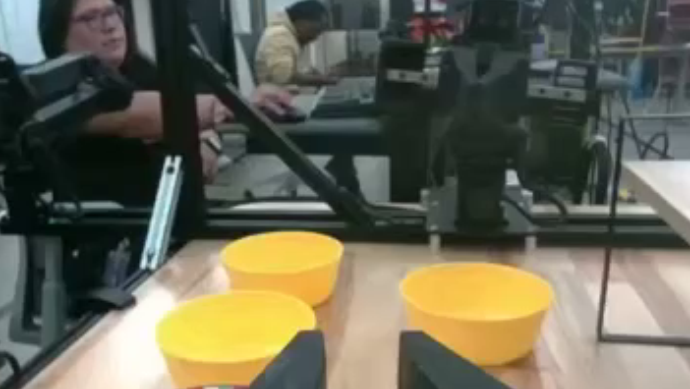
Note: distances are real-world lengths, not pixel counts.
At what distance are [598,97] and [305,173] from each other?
337 mm

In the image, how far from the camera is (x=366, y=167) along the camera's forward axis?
134.0 cm

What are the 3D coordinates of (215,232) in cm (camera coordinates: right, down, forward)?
(-16.8, 5.0, 81.2)

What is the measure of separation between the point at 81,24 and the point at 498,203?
0.978 meters

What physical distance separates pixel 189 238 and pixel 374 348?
37.1 cm

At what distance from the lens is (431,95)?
0.600 meters

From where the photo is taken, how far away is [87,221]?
839mm

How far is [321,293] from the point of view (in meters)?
0.594

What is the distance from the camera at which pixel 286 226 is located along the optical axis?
80.2 centimetres

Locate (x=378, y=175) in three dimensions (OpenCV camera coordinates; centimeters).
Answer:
(6.5, -3.6, 133.6)

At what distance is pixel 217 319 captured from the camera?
50.3cm

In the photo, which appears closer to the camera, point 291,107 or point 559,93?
point 559,93

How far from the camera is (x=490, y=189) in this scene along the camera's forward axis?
75.3cm

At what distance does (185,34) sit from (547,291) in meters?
0.496

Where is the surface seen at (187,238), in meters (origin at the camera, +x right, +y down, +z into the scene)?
(-0.203, 0.057, 0.806)

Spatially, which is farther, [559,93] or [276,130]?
[276,130]

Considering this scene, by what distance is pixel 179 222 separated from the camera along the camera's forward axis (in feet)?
2.621

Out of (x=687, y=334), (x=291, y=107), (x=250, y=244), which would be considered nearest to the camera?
(x=687, y=334)

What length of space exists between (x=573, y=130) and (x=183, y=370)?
402mm

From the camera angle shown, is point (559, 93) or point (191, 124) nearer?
point (559, 93)

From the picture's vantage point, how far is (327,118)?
52.66 inches

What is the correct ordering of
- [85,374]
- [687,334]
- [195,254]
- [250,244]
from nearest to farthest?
[85,374] < [687,334] < [250,244] < [195,254]

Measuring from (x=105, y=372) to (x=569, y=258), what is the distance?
49.7 centimetres
